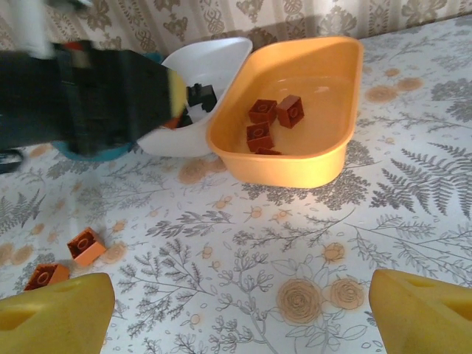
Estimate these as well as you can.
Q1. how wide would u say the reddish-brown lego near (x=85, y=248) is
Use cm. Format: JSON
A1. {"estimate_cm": 3.3}

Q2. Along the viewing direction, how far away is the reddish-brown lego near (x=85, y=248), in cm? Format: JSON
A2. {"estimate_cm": 33.3}

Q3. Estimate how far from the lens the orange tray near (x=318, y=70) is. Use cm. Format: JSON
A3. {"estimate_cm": 44.3}

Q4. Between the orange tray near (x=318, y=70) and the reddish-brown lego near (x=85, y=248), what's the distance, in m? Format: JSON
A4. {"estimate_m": 0.406}

